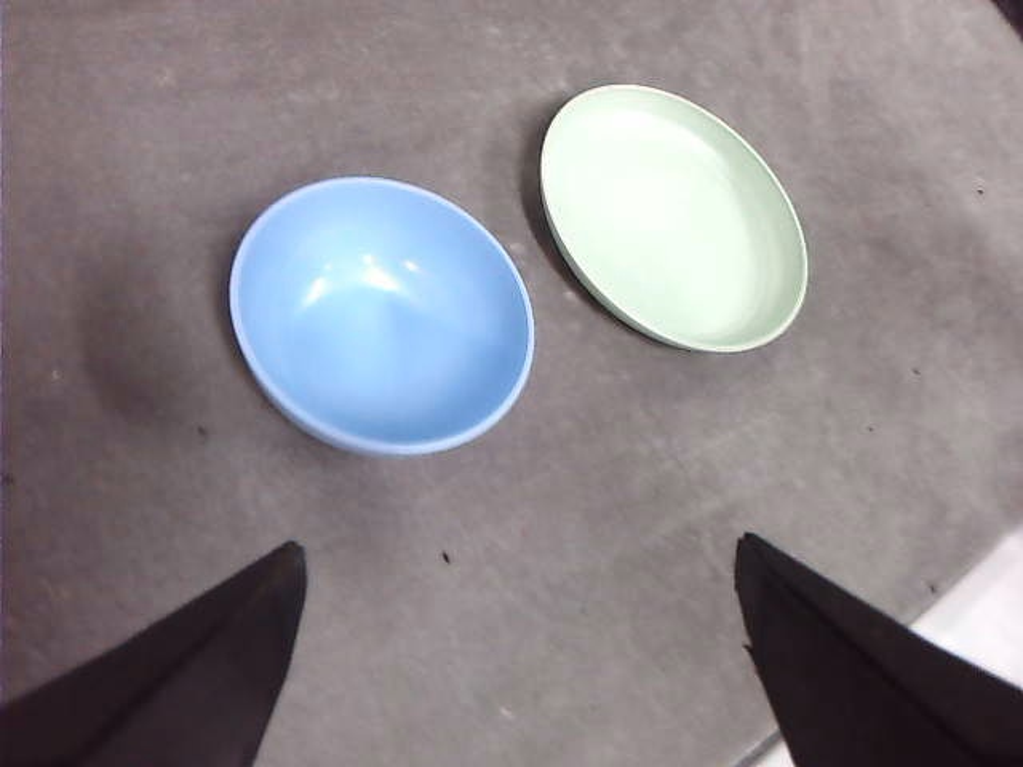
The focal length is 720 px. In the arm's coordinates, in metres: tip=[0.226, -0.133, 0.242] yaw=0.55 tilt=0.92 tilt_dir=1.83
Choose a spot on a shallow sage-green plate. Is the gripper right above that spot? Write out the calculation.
Shallow sage-green plate: pixel (672, 216)
Going straight down, the gripper lands at: (341, 700)
Error right in the picture: about 0.183 m
Error up in the picture: about 0.309 m
Picture right, in the arm's axes = (cos(yaw), sin(yaw)) = (cos(0.55), sin(0.55)) = (0.853, 0.523)
Picture up, in the arm's axes = (-sin(yaw), cos(yaw)) = (-0.523, 0.853)
Move = error right * picture right + error up * picture up = 0.183 * (0.853, 0.523) + 0.309 * (-0.523, 0.853) = (-0.006, 0.359) m
Target = tip + move = (0.226, -0.133) + (-0.006, 0.359) = (0.220, 0.226) m
Distance to move = sqrt((-0.006)^2 + 0.359^2) = 0.359 m
Lined up (within 0.02 m)? 0.359 >= 0.02, so no
